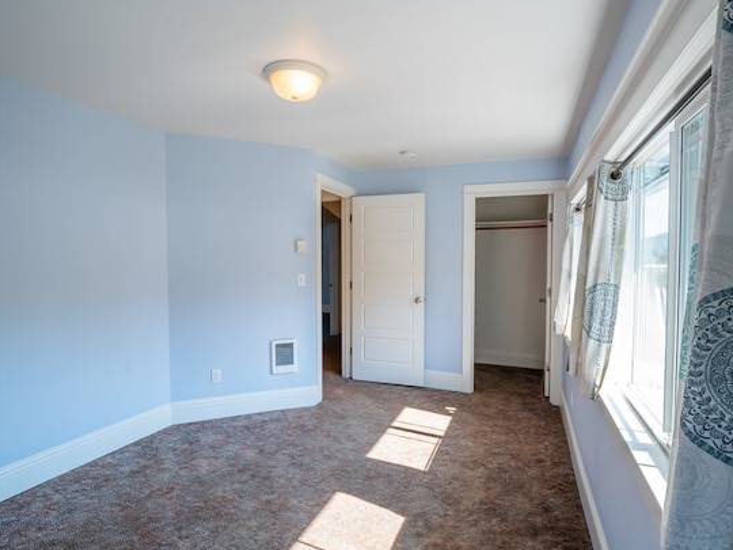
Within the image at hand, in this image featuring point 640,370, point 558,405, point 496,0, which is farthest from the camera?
point 558,405

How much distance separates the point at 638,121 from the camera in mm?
1600

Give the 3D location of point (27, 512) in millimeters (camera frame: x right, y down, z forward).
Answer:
(-1805, 1267, 2338)

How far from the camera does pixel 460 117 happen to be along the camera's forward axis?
10.1 feet

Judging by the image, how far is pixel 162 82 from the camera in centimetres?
254

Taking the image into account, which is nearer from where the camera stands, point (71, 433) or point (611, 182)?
point (611, 182)

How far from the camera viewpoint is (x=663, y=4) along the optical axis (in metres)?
1.17

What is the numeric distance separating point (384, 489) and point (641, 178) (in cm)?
214

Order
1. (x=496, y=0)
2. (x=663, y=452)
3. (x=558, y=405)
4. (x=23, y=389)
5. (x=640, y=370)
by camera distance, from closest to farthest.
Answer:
(x=663, y=452), (x=496, y=0), (x=640, y=370), (x=23, y=389), (x=558, y=405)

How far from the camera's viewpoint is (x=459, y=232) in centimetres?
446

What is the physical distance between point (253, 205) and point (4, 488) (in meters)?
2.48

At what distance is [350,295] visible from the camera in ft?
15.9

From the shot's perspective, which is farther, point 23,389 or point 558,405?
point 558,405

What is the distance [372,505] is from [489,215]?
13.5 feet

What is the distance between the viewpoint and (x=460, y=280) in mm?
4471

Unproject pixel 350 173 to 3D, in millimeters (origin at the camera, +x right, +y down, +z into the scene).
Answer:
(-167, -1095, 4772)

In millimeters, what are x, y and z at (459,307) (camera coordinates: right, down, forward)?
(945, 333, 4488)

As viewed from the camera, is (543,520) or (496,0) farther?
(543,520)

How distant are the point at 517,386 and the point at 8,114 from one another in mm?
4732

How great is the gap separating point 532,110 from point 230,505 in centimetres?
304

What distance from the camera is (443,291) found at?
4540 mm

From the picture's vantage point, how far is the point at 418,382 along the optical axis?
462 cm

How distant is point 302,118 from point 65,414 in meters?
2.51
